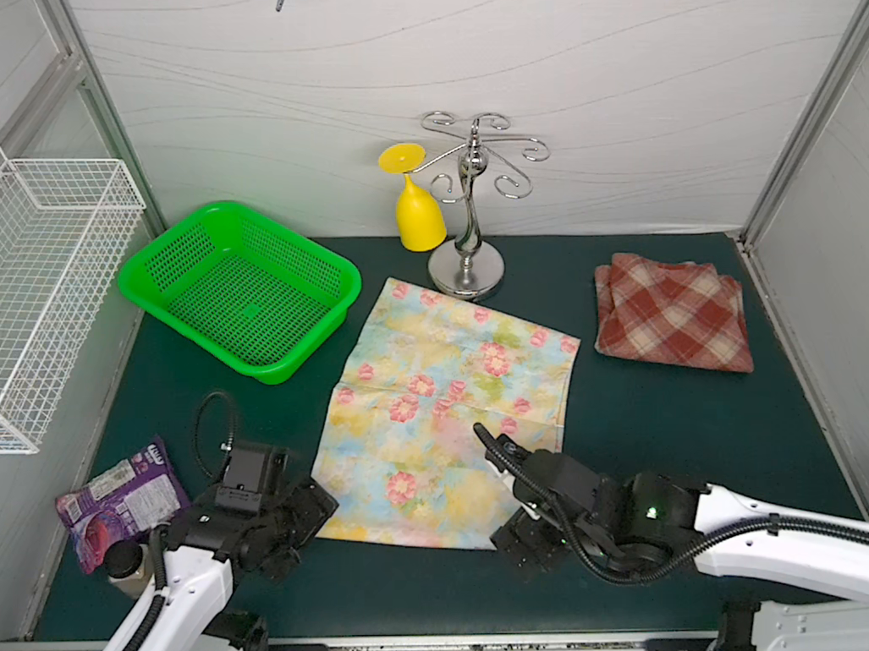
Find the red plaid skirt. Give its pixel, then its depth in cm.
(680, 314), 108.9 cm
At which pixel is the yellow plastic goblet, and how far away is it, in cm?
(420, 217), 103.8 cm
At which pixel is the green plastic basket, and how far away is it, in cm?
(252, 289), 114.7 cm
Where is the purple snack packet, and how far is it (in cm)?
(111, 506), 86.1 cm
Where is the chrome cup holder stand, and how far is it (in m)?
(470, 265), 1.169 m
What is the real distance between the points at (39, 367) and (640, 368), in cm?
87.2
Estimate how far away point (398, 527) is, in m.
0.866
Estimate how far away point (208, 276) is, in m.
1.169
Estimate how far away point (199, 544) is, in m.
0.580
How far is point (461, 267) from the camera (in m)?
1.172
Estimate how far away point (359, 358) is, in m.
1.053
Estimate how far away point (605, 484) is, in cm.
59.5
